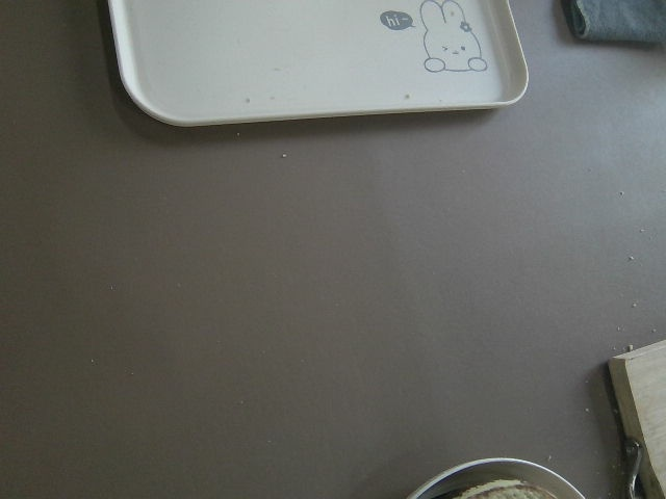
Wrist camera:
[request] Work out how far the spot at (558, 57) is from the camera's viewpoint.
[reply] 429 millimeters
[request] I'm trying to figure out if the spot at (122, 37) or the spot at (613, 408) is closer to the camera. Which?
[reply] the spot at (122, 37)
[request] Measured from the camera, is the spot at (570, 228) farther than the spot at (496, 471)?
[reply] yes
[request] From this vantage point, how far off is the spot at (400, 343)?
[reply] 323 millimeters
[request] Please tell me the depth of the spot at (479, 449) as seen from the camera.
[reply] 327 millimeters
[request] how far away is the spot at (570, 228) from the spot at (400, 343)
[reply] 184 millimeters
